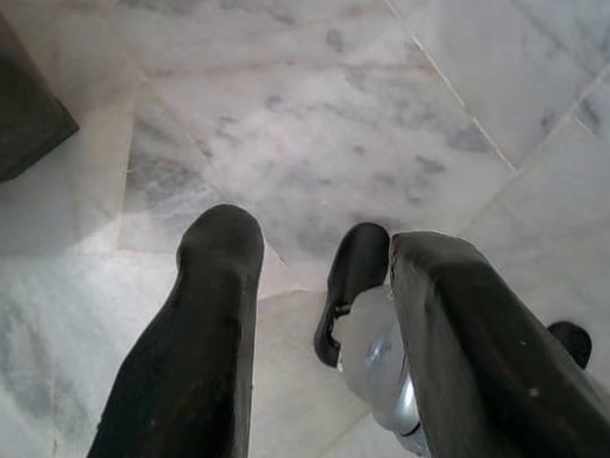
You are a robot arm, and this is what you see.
the depth at the surface at (396, 224), in centimetres?

Depth: 64.3cm.

What's the depth to the surface at (291, 196), in centimetres?

Around 64.1cm.

What is the Euclidean distance between the surface at (158, 76) and the surface at (285, 86), in centimetres?

Approximately 17.0cm.

Depth estimate for the surface at (92, 93), please. Give it in centimetres.

That's 63.9cm.

whats closer to the camera the surface at (406, 236) or the surface at (158, 76)

The surface at (406, 236) is closer to the camera.

distance from the surface at (406, 236) to the surface at (243, 120), in centimetres?

Approximately 56.2cm.

